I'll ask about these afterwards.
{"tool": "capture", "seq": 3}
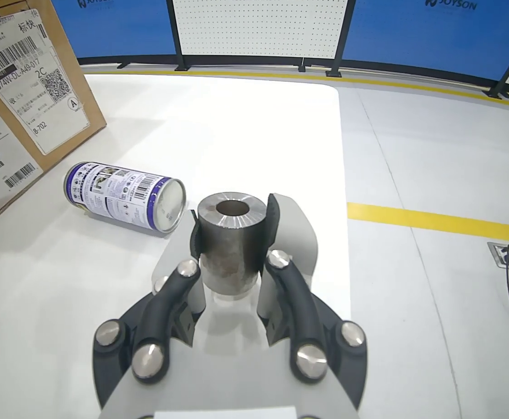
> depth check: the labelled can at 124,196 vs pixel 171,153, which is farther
Pixel 171,153.
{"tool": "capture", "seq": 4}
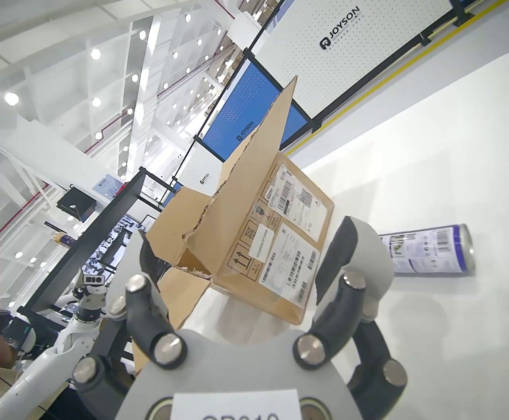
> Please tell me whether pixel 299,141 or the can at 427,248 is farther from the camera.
Pixel 299,141.
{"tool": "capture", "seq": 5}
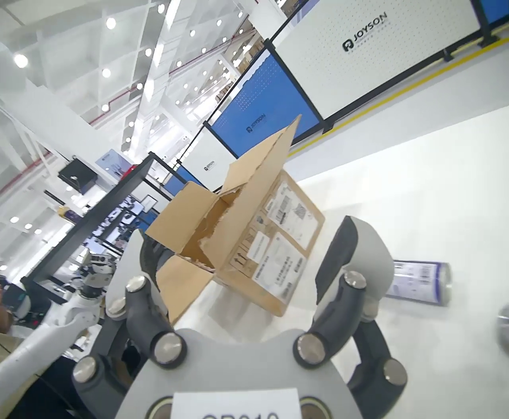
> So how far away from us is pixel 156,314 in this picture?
0.070 m.
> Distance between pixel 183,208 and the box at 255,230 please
0.335 m.
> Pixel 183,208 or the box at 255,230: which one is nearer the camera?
The box at 255,230.
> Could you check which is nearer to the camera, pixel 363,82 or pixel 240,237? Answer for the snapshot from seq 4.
Pixel 240,237.
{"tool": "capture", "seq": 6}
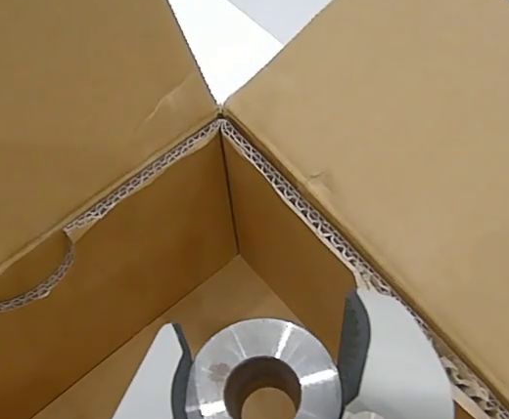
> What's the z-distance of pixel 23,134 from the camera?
0.195 m.
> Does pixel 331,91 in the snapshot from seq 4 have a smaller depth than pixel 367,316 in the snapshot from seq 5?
No.
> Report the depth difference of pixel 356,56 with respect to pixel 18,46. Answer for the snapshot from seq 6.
0.047 m.
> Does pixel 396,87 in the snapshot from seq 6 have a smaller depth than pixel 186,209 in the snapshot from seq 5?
Yes.
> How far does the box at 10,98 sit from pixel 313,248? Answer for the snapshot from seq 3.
0.298 m.
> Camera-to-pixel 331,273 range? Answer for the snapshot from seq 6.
0.228 m.
